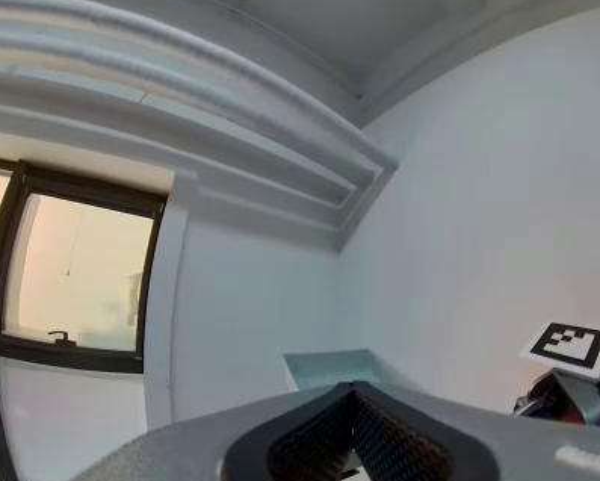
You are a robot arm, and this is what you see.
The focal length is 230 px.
Which has the lower depth value, the spot at (x=207, y=124) or the spot at (x=289, y=212)?
a. the spot at (x=207, y=124)
b. the spot at (x=289, y=212)
Answer:
a.
The spot at (x=349, y=247) to the spot at (x=541, y=245), how far?
a. 3.5 feet
b. 6.4 feet
Answer:
a.
For this image, determine the depth of the spot at (x=339, y=332).
a. 9.2 feet
b. 4.4 feet
c. 2.1 feet
Answer:
b.
The spot at (x=541, y=245) and the spot at (x=392, y=200): which is further from the camera?
a. the spot at (x=392, y=200)
b. the spot at (x=541, y=245)
Answer:
a.
Please tell me the depth of the spot at (x=349, y=247) as seen from the camera.
a. 1.2 feet
b. 0.6 feet
c. 2.3 feet
d. 4.8 feet
Answer:
d.
Please estimate how far the spot at (x=310, y=254) lies from the spot at (x=289, y=212).
a. 1.0 feet
b. 0.5 feet
c. 0.3 feet
Answer:
a.
distance from camera to the spot at (x=310, y=254)?
a. 8.1 feet
b. 4.7 feet
Answer:
b.
Tell me how far it is between the spot at (x=339, y=332) and the spot at (x=392, y=200).
a. 2.9 feet
b. 1.9 feet
c. 4.4 feet
Answer:
a.
